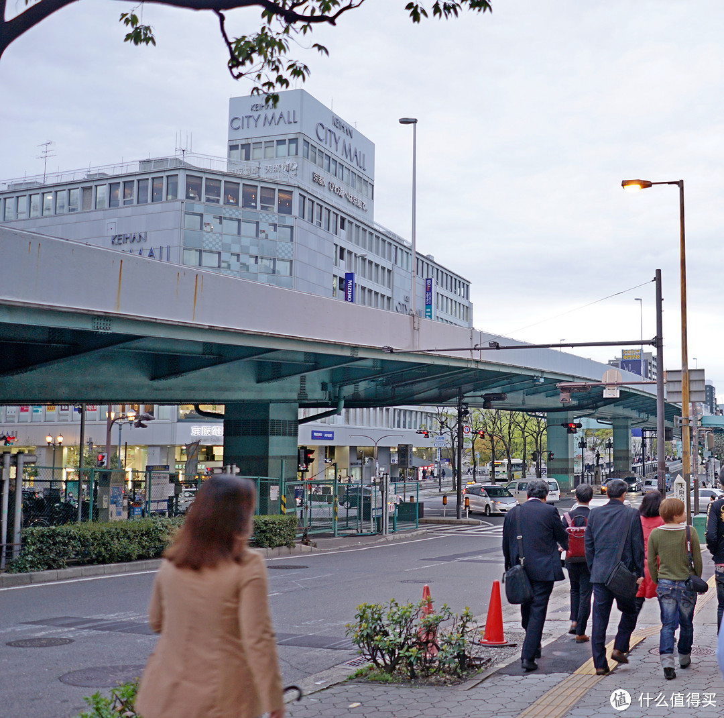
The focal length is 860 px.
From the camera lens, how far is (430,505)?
55406 millimetres

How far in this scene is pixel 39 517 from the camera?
22719 mm

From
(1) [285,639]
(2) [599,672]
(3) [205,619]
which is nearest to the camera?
(3) [205,619]

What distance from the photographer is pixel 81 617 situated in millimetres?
12250

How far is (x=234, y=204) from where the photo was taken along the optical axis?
6431 cm

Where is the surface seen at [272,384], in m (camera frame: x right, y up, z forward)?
(-2.93, -0.82, 28.16)

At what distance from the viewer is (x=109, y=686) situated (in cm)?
793

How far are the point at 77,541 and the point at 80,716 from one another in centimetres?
1491

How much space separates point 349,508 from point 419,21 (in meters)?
25.3

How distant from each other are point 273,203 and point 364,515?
38091mm

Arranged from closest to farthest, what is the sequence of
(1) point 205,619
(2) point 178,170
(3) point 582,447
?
(1) point 205,619 < (2) point 178,170 < (3) point 582,447

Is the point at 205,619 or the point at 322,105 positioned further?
the point at 322,105

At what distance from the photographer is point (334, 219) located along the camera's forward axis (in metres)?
72.2

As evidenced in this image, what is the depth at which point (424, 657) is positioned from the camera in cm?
752

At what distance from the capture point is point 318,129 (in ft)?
246

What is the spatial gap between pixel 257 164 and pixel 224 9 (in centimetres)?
6645

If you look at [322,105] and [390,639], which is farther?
[322,105]

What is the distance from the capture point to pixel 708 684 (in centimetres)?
689

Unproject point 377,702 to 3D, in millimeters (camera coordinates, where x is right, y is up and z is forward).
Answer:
(118, -2690, 6746)

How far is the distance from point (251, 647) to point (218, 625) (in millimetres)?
159

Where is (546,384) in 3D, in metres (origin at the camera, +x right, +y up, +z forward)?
(9.61, -1.31, 44.75)

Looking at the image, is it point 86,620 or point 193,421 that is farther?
point 193,421

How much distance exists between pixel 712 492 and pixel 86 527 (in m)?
29.1
